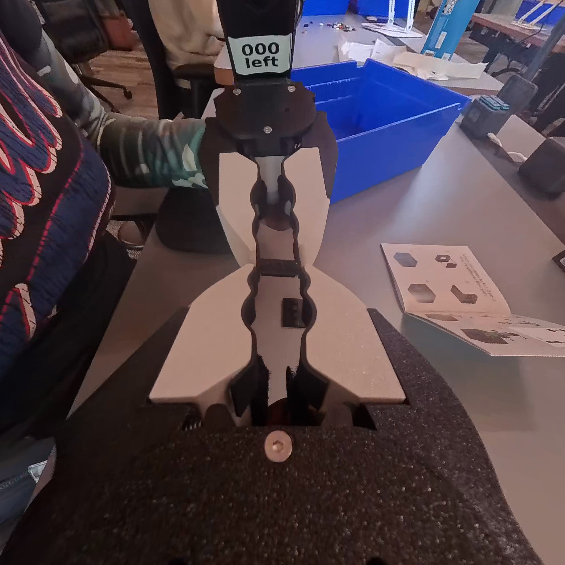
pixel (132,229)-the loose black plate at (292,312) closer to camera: loose black plate at (292,312)
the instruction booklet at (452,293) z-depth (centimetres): 26.9
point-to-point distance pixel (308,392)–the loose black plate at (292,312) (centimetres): 17.1
